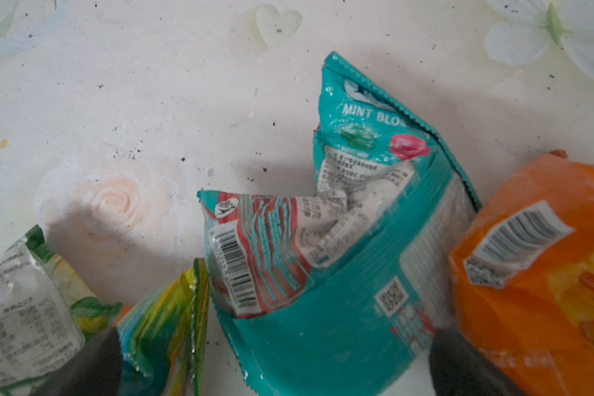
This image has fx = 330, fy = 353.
Relative to where the hand is now, is the teal packet at (328, 307) left or right? Answer: I'd say right.
Is the orange packet at (589, 295) left or right of the gripper, and by how much? Answer: 11.7 cm to the right, more or less.
How far ahead of your fingertips is the teal packet at (328, 307), counting only the way the gripper faces? Answer: Approximately 2.7 cm.
Suppose you drive the end effector forward by 5 cm. Would you still come up short of the orange packet at (589, 295)? Yes or no? Answer: No.
